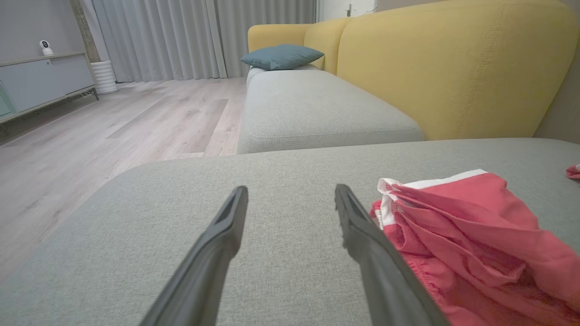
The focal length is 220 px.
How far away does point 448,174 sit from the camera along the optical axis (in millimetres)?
334

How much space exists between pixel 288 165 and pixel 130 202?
0.810ft

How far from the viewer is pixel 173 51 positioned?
318.3 centimetres

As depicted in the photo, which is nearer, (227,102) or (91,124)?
(91,124)

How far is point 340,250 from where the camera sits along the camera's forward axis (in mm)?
229

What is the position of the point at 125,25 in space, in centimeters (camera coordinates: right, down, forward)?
(-228.9, -205.2, 294.6)

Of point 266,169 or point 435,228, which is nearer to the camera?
point 435,228

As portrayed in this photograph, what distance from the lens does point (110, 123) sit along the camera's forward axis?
68.00 inches

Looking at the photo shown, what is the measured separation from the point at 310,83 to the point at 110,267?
3.360 feet

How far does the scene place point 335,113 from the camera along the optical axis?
26.61 inches

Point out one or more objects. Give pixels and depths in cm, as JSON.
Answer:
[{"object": "blue pillow", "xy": [281, 55], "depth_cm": 157.7}]

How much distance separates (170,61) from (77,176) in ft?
9.34

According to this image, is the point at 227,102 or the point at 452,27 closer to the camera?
the point at 452,27

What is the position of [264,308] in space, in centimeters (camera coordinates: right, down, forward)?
(-2.2, 11.5, 18.5)

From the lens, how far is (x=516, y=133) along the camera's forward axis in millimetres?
610

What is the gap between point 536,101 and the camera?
1.848ft

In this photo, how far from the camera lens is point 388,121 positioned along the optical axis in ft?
2.15

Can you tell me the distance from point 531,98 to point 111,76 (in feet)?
11.99
